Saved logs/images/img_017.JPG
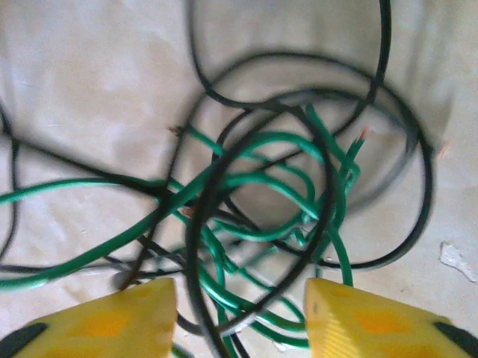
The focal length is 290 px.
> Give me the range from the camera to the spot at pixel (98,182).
approx. 155 millimeters
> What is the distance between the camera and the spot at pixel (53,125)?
approx. 167 millimeters
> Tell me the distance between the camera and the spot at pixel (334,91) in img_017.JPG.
approx. 117 millimeters
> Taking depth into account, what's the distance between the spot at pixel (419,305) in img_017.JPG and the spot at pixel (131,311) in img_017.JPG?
approx. 105 millimeters
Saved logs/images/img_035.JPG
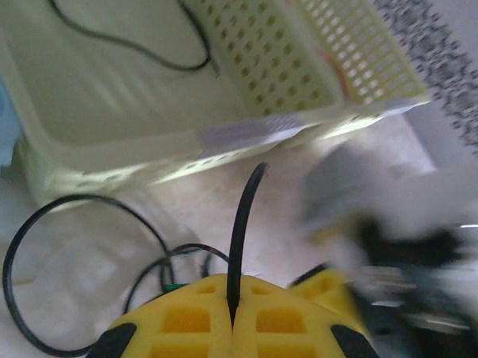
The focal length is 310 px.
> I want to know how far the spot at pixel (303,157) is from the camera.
approx. 324 millimeters
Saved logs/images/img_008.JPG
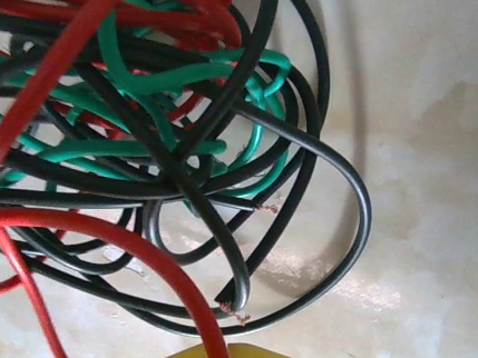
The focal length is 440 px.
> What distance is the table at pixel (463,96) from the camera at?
approx. 117 millimeters
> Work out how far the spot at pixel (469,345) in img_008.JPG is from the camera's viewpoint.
approx. 129 millimeters
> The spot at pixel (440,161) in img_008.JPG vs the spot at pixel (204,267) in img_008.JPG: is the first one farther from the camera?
no
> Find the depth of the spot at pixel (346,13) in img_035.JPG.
approx. 419 millimeters
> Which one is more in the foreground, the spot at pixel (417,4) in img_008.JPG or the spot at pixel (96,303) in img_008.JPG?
the spot at pixel (417,4) in img_008.JPG
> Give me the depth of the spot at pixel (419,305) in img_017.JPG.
approx. 111 millimeters
